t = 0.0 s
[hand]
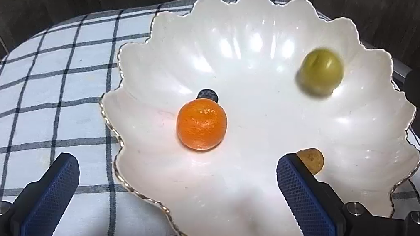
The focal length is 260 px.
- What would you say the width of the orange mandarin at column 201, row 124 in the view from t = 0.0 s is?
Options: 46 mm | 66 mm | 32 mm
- 46 mm
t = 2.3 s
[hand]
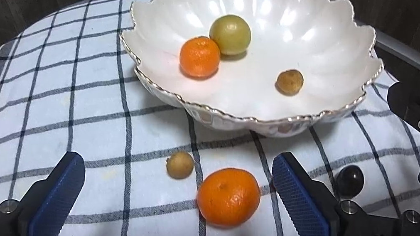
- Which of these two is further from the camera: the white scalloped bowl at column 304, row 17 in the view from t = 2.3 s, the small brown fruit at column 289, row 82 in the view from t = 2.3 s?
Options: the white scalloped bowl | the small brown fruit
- the white scalloped bowl
